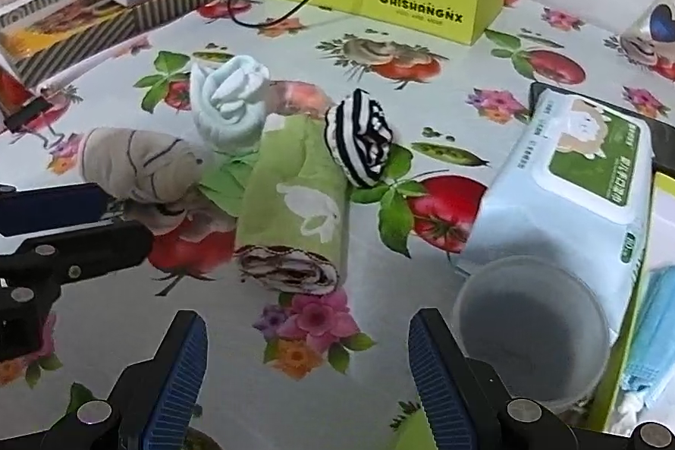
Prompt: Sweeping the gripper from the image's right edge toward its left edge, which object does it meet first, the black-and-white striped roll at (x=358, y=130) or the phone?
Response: the phone

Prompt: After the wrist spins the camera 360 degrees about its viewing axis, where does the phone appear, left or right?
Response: right

